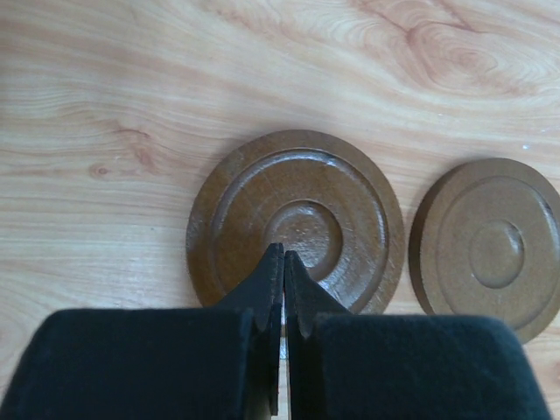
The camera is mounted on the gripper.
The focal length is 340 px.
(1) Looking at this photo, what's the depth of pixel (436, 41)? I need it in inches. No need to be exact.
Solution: Roughly 8 inches.
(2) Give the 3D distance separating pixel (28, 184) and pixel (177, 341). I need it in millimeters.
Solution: approx 151 millimeters
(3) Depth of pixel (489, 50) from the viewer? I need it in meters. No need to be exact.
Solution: It's roughly 0.21 meters from the lens.
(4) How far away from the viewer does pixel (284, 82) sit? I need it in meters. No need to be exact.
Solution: Estimated at 0.17 meters.
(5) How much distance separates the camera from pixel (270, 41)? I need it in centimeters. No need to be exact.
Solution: The depth is 17 centimeters.
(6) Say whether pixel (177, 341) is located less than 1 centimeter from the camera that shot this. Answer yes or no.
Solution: No
